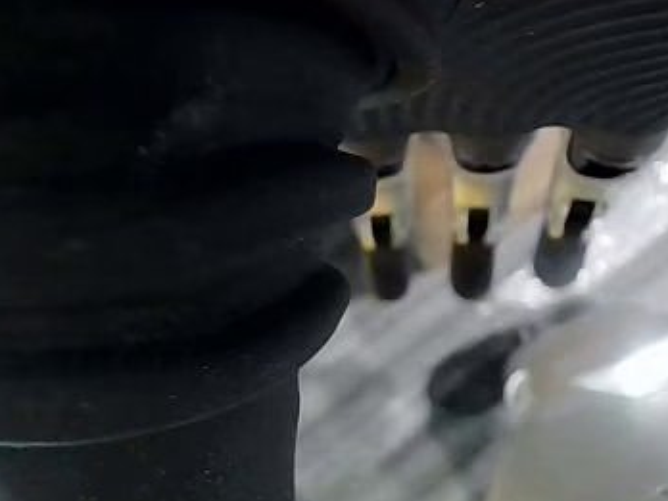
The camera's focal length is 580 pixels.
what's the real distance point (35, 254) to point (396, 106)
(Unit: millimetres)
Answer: approximately 61 mm
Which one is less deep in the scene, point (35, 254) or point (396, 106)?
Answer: point (35, 254)
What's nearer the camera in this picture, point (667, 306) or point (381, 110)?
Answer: point (381, 110)
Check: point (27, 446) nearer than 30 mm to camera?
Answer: no
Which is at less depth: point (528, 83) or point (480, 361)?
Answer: point (528, 83)
